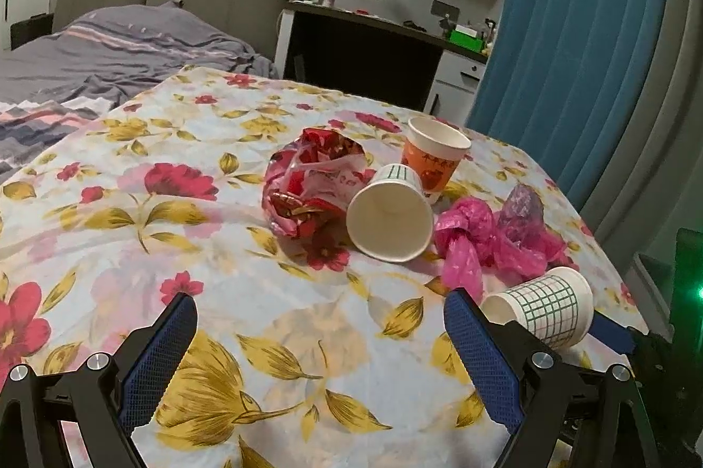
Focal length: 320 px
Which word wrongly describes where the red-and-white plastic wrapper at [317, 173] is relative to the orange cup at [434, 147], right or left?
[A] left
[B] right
[B]
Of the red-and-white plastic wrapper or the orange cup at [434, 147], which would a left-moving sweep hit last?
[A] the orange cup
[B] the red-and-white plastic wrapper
[B]
